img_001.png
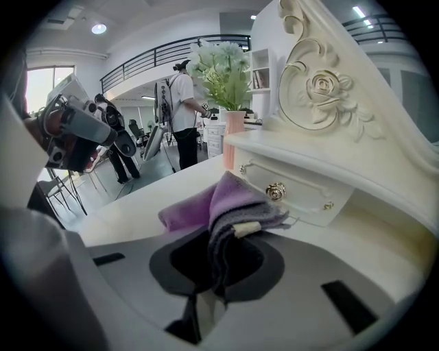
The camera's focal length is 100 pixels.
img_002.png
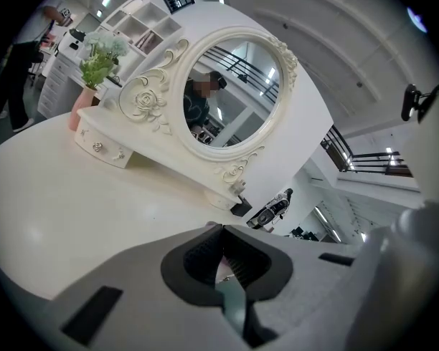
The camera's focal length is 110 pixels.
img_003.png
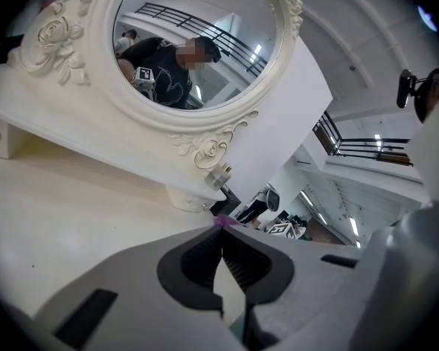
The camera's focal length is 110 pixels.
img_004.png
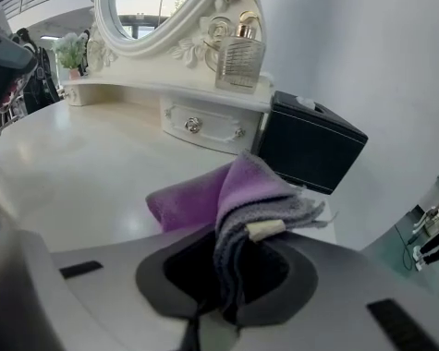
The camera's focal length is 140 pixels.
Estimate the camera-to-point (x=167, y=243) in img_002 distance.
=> 68 millimetres.
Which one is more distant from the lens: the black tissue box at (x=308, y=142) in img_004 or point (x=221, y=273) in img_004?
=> The black tissue box at (x=308, y=142) in img_004.
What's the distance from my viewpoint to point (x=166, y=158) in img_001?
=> 2472 millimetres.
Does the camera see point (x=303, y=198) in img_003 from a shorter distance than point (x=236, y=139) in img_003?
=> No.
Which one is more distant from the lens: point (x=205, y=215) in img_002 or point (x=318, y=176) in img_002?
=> Point (x=318, y=176) in img_002.
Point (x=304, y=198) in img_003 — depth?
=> 3660 millimetres.
